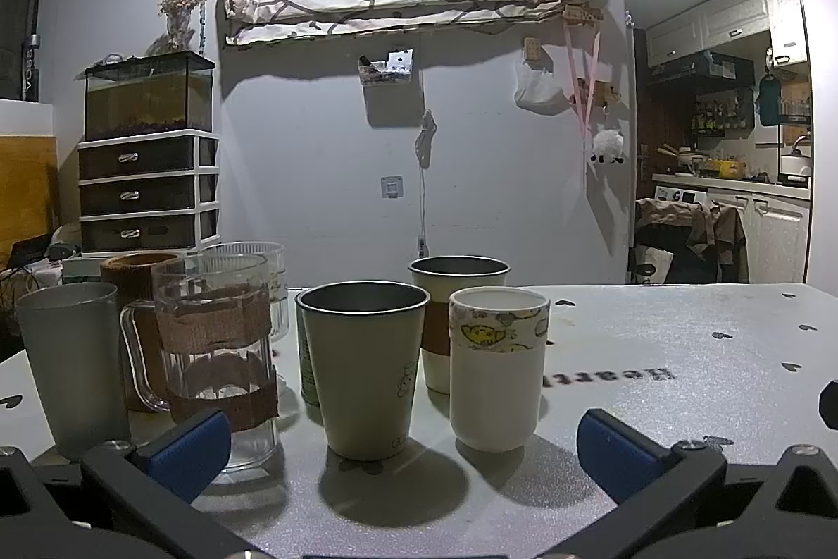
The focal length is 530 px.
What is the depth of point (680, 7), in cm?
246.6
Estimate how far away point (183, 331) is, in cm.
28.4
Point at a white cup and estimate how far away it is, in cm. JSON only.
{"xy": [496, 369], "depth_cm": 30.7}
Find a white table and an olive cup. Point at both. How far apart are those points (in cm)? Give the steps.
White table: pixel (722, 340), depth ~ 52.2 cm
Olive cup: pixel (366, 369), depth ~ 30.3 cm
Offset across the image ~ 38.6 cm
Depth offset = 52.2 - 30.3 = 21.9 cm
Straight-line distance = sqrt(offset across the image**2 + depth offset**2) = sqrt(38.6**2 + 21.9**2) = 44.4 cm
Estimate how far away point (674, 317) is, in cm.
61.1
